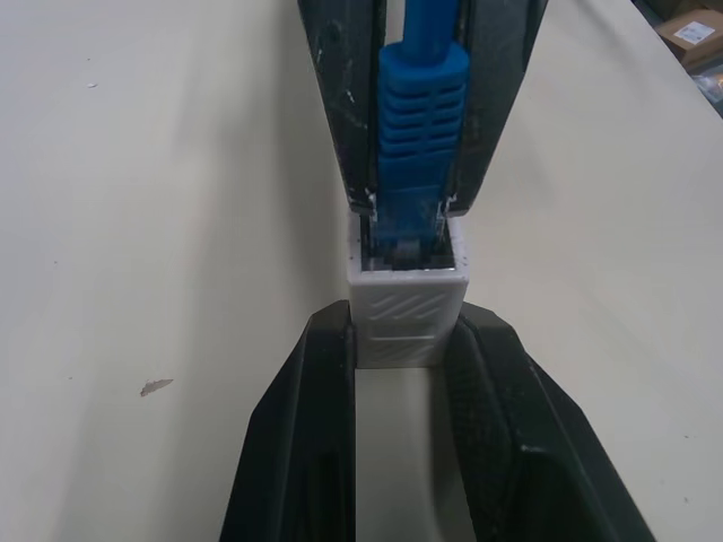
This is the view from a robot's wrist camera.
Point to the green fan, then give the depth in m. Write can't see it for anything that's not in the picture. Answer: can't see it
Where in the image do you see the white coupler, and how far from the camera (in m)? Write can't see it for anything that's not in the picture. Answer: [406, 311], 0.079 metres
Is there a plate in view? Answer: No.
